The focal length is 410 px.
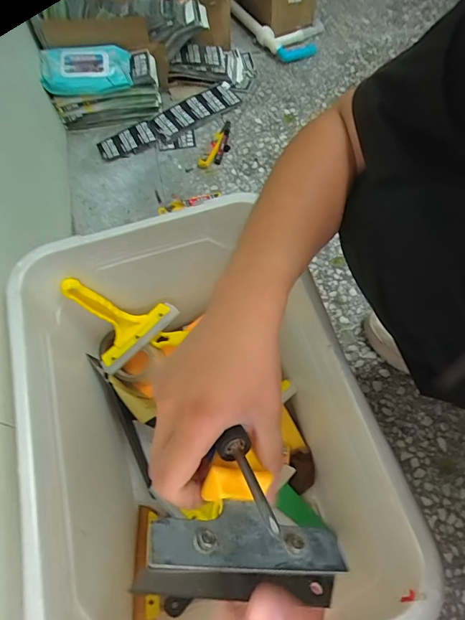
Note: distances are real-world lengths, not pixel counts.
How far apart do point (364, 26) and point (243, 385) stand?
3.807 ft

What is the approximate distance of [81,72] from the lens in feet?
2.914

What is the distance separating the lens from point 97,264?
522 millimetres

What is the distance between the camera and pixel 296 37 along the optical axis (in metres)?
1.002

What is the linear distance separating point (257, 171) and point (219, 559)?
0.804 m

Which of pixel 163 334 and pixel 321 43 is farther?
pixel 321 43

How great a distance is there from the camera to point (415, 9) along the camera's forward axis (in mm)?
1066

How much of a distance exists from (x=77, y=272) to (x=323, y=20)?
3.139 ft

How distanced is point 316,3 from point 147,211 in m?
0.719

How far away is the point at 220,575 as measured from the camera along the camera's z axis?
186 mm

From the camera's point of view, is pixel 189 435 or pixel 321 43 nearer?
pixel 189 435

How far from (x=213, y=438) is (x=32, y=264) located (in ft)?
1.185

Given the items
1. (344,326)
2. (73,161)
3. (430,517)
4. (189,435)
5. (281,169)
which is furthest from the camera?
(73,161)

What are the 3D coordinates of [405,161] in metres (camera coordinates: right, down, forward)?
(0.122, -0.105, 0.285)

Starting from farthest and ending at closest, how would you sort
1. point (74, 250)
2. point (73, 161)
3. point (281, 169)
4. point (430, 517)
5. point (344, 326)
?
point (73, 161), point (344, 326), point (430, 517), point (74, 250), point (281, 169)

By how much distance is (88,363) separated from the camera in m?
0.594

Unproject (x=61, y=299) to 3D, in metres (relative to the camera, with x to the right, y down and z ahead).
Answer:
(-0.228, -0.014, 0.542)

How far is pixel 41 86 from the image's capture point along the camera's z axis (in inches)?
34.49

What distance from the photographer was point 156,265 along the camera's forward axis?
1.820 feet

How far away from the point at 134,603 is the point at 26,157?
863mm

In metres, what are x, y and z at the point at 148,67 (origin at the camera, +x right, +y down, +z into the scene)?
(-0.198, -0.572, 0.956)

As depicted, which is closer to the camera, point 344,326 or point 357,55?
point 344,326

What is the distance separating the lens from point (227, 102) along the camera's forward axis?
98.4 cm
